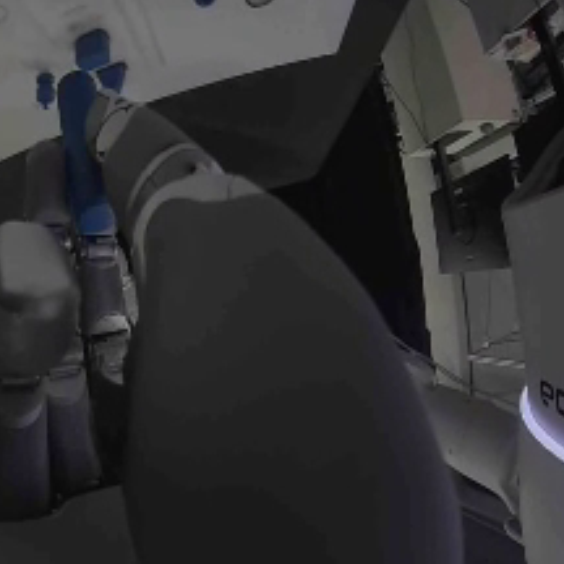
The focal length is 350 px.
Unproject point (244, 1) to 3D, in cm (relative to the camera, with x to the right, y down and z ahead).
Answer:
(-1.6, -15.5, 21.7)

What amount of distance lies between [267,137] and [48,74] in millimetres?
339

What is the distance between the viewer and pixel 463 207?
162.9 centimetres

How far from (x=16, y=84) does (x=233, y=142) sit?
0.310 meters

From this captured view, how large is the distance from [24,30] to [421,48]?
5.167 feet

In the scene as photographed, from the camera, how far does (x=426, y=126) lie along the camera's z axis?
1.492 metres

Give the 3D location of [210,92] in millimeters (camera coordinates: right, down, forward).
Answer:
(-66, -155, 337)

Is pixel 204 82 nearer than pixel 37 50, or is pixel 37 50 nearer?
pixel 37 50

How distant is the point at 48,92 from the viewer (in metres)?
0.196

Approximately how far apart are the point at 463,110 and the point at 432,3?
1.213ft

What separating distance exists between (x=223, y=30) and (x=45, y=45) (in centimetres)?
13.2

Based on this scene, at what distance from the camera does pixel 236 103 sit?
37.4 cm

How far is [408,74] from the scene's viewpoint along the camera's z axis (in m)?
1.463

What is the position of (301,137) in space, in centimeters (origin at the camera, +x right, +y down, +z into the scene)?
(3.6, -17.5, 53.4)

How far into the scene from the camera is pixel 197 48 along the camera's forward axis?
25.3 centimetres

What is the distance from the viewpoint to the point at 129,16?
0.632ft

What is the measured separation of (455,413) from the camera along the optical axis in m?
0.496

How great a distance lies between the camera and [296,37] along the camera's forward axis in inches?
11.18

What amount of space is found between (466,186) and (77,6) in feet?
5.915
